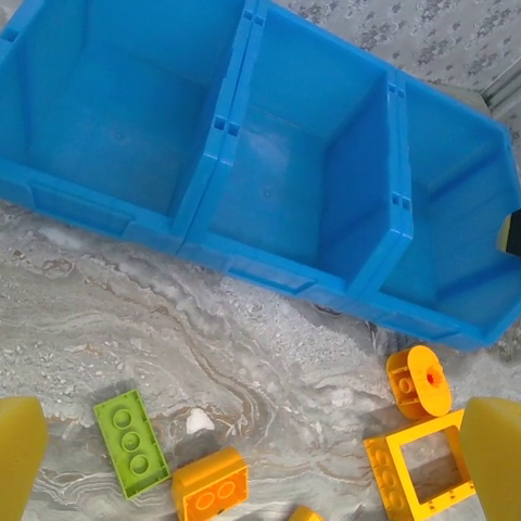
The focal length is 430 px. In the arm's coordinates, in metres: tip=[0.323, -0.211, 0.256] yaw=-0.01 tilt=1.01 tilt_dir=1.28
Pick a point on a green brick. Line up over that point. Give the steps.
Green brick: pixel (134, 447)
Going straight down, the gripper lands at: (113, 468)
Error right in the picture ≈ 0.012 m
Error up in the picture ≈ 0.013 m
Picture right, in the arm's axes = (cos(yaw), sin(yaw)) = (cos(-0.01), sin(-0.01)) = (1.000, -0.010)
Picture up, in the arm's axes = (-sin(yaw), cos(yaw)) = (0.010, 1.000)
Move = error right * picture right + error up * picture up = 0.012 * (1.000, -0.010) + 0.013 * (0.010, 1.000) = (0.012, 0.013) m
Goal = tip + move = (0.323, -0.211) + (0.012, 0.013) = (0.335, -0.198) m
Length of the move = sqrt(0.012^2 + 0.013^2) = 0.018 m
Lined up to begin with (within 0.02 m)? 0.018 < 0.02, so yes
